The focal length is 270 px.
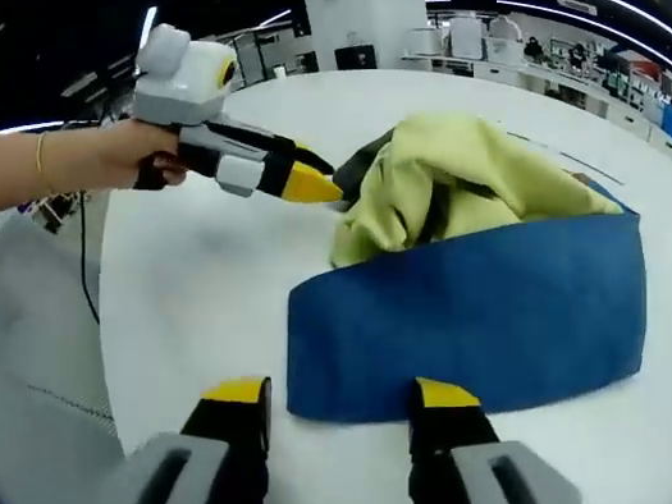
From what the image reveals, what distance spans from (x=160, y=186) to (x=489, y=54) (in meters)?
2.417

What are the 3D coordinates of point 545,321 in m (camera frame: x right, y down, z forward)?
(0.112, 0.037, 0.108)

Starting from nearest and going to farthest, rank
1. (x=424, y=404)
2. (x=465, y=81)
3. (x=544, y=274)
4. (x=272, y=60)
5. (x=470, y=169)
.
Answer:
(x=424, y=404), (x=544, y=274), (x=470, y=169), (x=465, y=81), (x=272, y=60)

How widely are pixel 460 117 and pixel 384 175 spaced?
0.255ft

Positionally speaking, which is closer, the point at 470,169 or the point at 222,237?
the point at 470,169

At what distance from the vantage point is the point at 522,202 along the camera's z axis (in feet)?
0.524

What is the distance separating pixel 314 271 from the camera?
0.182 metres

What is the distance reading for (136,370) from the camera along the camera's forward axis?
14.4 cm

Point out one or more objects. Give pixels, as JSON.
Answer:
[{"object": "cable", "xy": [86, 291]}]

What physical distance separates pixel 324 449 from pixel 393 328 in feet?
0.235

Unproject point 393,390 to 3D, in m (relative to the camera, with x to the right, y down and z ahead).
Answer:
(0.027, 0.066, 0.114)

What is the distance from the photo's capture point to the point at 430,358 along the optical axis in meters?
0.120

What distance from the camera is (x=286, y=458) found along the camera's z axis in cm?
9.8

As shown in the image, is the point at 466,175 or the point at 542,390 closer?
the point at 542,390

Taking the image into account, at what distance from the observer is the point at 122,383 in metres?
0.137

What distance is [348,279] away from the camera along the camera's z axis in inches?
6.43

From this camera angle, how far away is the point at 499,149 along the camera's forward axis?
0.501 ft

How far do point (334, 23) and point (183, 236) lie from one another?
305.4 cm
